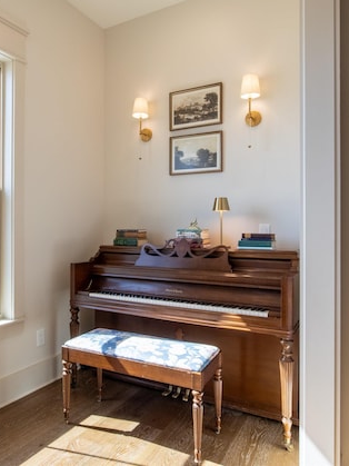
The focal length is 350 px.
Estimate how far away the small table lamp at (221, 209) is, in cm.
251.8
